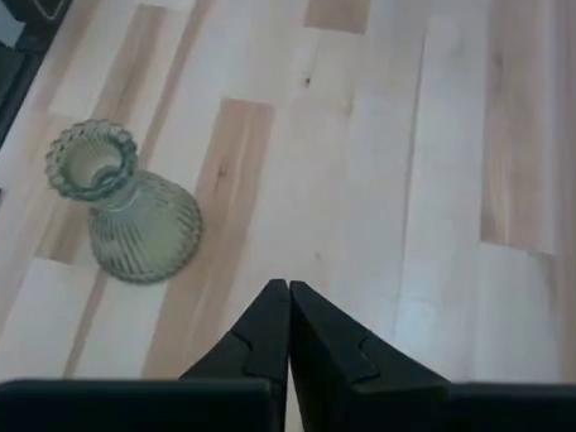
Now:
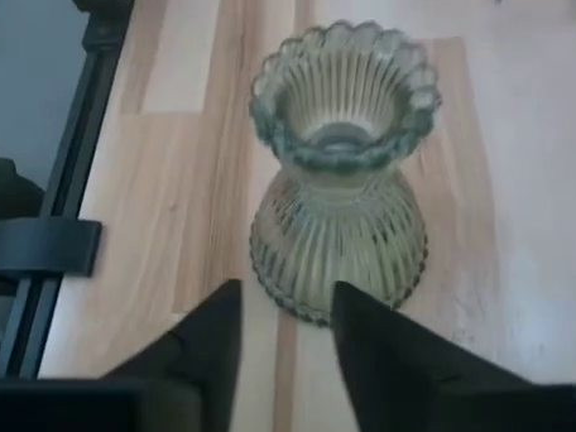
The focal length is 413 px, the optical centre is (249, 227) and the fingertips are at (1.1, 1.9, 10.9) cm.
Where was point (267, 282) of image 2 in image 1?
[93, 248]
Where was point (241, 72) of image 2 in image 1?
[123, 96]
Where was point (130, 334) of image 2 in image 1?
[4, 264]
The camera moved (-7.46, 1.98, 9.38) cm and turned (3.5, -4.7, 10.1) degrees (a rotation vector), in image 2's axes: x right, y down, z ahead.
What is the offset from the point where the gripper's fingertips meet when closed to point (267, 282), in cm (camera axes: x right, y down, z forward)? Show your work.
In image 1: (93, 248)
Lens distortion: small
Without the rotation = (93, 248) rotated by (-3.5, 4.7, -10.1) degrees = (138, 296)
Parallax in x = 138 - 267 = -129 px
Pixels from centre = 138 - 249 = -111 px
Depth = (focal length * move right - pixels from centre * move ahead) / parallax = (413 * (-7.46) - (-111) * 9.38) / (-129) = (-3080.98 - (-1041.18)) / (-129) = -2039.8 / (-129) = 15.8 cm
Right of the camera = (x - centre x) * depth / focal length = (267 - 249) * 15.8 / 413 = 0.7 cm
Down from the camera = (y - centre y) * depth / focal length = (282 - 227) * 15.8 / 413 = 2.1 cm
From the fingertips = (right, down, depth) - fingertips = (0.7, 2.1, 15.8) - (1.1, 1.9, 10.9) = (-0.4, 0.2, 4.9) cm
If I closed now, would that point be between the fingertips? no
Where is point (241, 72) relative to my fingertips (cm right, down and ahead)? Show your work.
In image 1: (123, 96)
Lens distortion: small
Without the rotation = (123, 96) rotated by (-3.5, 4.7, -10.1) degrees = (143, 146)
Parallax in x = 143 - 241 = -98 px
Pixels from centre = 143 - 249 = -106 px
Depth = (focal length * move right - pixels from centre * move ahead) / parallax = (413 * (-7.46) - (-106) * 9.38) / (-98) = (-3080.98 - (-994.28)) / (-98) = -2086.7 / (-98) = 21.3 cm
Right of the camera = (x - centre x) * depth / focal length = (241 - 249) * 21.3 / 413 = -0.4 cm
Down from the camera = (y - centre y) * depth / focal length = (72 - 227) * 21.3 / 413 = -8.0 cm
From the fingertips = (right, down, depth) - fingertips = (-0.4, -8.0, 21.3) - (1.1, 1.9, 10.9) = (-1.5, -9.9, 10.4) cm
If I closed now, would that point be between the fingertips? no
